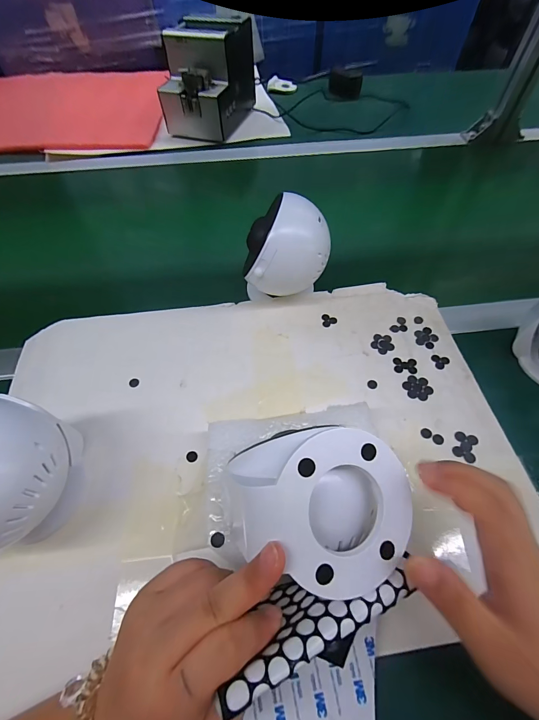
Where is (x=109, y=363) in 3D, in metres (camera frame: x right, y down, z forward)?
(-0.182, 0.004, 0.369)

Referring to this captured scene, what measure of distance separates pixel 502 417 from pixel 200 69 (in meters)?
0.727

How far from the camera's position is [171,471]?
299mm

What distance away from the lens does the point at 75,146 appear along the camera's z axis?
63.9cm

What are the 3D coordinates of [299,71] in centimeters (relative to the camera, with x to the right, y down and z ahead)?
(8.4, -79.5, 89.6)

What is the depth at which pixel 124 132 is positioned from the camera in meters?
0.682

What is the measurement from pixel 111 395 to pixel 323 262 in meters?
0.269

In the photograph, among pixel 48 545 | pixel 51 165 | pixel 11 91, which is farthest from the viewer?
pixel 11 91

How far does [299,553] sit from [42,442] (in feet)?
0.625

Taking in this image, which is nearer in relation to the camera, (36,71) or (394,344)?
(394,344)

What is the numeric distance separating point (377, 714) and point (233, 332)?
1.107ft

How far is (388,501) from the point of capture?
18.7 cm

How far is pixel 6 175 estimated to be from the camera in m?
0.590

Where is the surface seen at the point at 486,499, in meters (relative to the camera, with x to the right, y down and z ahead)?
(0.115, 0.074, 0.173)

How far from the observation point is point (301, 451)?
17.6 centimetres

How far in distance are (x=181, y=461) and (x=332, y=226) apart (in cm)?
115.7

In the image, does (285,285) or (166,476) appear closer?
(166,476)

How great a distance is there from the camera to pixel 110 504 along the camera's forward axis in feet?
0.942

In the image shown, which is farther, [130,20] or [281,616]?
[130,20]

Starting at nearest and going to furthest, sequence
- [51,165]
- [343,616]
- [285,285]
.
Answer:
[343,616] → [285,285] → [51,165]

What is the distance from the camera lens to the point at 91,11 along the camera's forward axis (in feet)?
2.503

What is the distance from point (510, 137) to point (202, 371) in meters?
0.772

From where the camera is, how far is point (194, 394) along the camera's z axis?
13.48 inches
